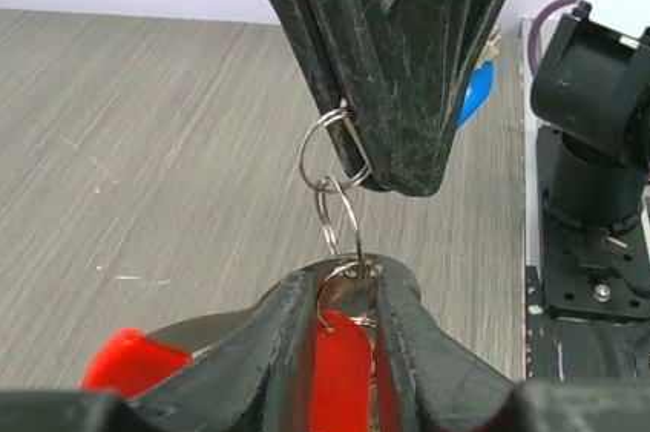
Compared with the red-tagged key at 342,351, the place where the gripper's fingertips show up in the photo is higher.
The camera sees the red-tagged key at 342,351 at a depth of 0.148 m.
